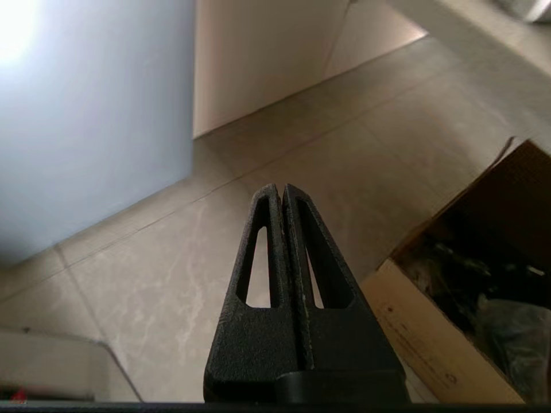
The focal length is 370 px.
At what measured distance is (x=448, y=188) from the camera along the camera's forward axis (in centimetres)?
131.1

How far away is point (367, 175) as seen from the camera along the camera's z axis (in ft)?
4.23

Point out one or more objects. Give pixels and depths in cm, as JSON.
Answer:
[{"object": "cardboard box", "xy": [500, 287], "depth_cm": 104.3}, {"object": "tiled floor", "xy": [179, 269], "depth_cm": 101.9}]

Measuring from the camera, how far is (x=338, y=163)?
1295mm

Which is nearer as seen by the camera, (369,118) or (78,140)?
(78,140)

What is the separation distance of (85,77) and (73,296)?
0.58 meters

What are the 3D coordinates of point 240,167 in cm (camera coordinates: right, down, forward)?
(-11.6, -12.7, 121.7)

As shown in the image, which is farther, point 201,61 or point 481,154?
point 481,154

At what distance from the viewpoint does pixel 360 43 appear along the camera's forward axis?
135.4cm

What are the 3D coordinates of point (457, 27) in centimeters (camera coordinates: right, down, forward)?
(20.8, -20.7, 44.3)

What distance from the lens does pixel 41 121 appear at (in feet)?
2.22

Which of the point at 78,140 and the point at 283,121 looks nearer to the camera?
the point at 78,140

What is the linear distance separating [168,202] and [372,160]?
70.9cm

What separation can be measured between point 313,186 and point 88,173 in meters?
0.68

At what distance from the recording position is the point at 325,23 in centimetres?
113.9

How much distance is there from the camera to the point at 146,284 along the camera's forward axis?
984 mm

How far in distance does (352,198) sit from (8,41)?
3.215ft

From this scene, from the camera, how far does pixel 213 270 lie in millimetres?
1035
